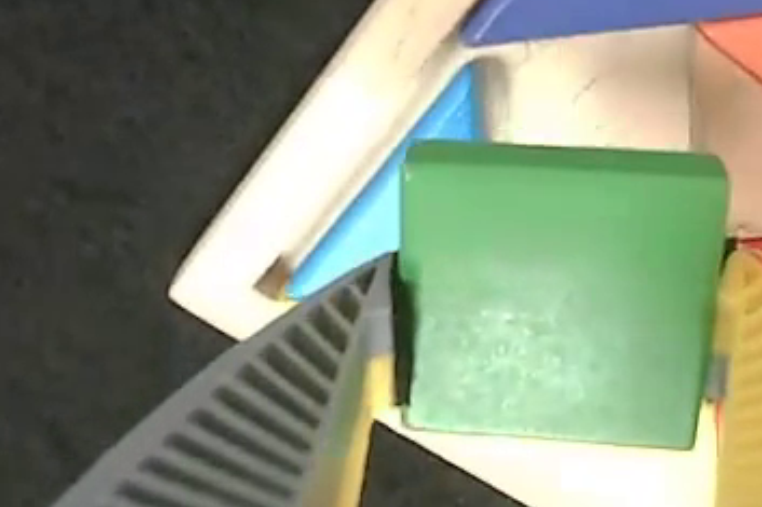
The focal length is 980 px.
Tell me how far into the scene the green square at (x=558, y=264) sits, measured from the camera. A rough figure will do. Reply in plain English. Relative to the camera, the green square at (x=558, y=264) sits at a depth of 0.12 metres.
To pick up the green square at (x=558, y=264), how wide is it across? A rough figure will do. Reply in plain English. The width across the green square at (x=558, y=264) works out to 0.04 metres.
